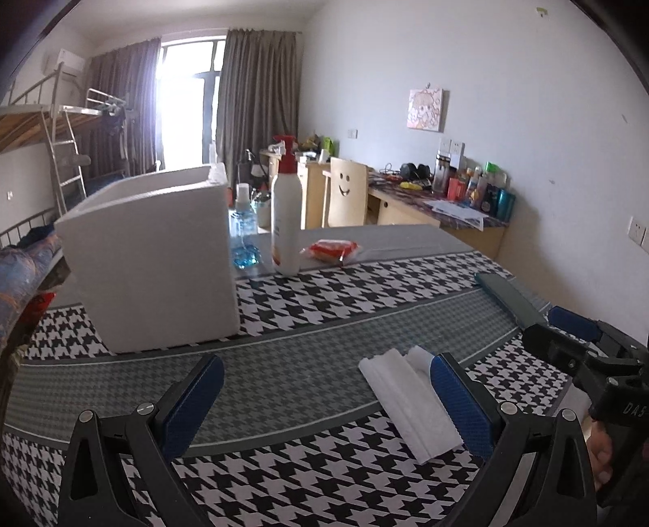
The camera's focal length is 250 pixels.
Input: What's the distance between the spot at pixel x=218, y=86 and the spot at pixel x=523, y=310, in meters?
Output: 4.0 m.
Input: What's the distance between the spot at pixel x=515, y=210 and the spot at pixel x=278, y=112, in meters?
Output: 3.4 m.
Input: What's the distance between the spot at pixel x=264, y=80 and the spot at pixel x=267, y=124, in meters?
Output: 0.7 m.
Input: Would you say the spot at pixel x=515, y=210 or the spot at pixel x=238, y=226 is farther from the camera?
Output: The spot at pixel x=515, y=210.
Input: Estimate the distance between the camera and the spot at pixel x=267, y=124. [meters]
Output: 3.1 m.
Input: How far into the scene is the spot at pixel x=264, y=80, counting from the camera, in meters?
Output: 2.7 m.
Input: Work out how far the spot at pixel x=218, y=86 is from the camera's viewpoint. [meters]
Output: 2.4 m.
